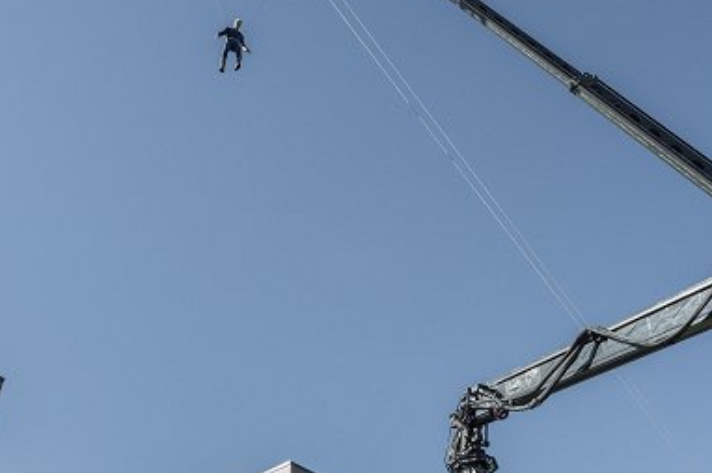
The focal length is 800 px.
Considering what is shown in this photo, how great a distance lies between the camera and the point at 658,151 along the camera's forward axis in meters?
16.0

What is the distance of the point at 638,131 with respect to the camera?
1644cm

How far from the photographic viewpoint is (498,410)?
13513 mm

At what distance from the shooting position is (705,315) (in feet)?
39.7

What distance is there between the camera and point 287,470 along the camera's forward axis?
3858 cm

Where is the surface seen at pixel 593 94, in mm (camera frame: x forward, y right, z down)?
(17388, 5109, -3069)

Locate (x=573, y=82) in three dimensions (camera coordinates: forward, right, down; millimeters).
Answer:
(17868, 4799, -3402)

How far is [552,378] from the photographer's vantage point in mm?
13333

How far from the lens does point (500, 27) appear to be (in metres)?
19.9

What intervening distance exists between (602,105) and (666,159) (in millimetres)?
2026

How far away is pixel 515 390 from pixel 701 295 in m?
3.62

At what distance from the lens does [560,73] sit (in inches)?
719

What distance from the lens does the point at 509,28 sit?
19.7 meters

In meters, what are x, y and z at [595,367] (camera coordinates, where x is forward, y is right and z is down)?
(13.28, 3.94, 2.16)
